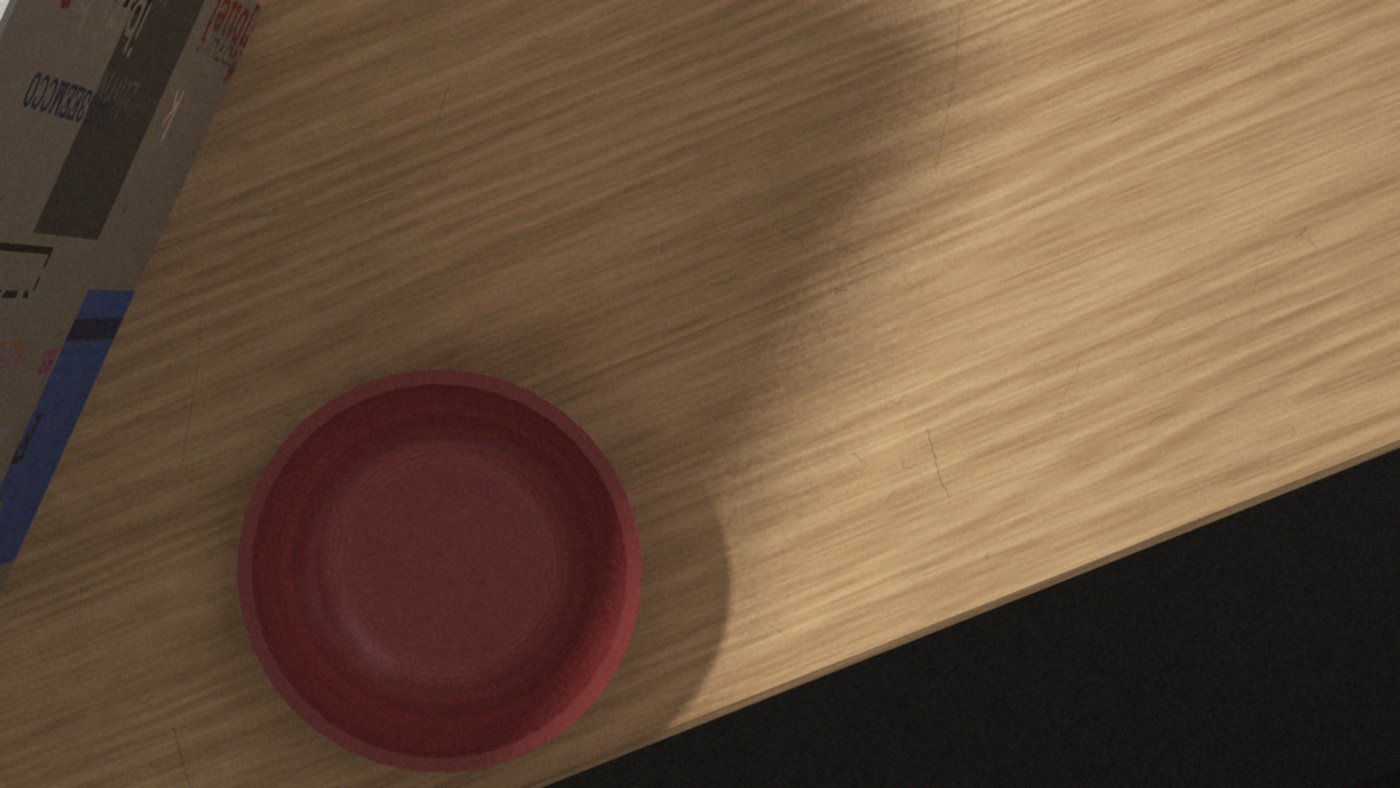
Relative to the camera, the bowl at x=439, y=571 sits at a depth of 0.505 m.
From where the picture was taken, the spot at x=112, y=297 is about 0.489 m away.
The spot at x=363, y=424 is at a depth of 0.494 m.
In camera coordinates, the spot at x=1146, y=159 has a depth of 0.506 m.
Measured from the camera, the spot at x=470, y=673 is 0.505 m away.
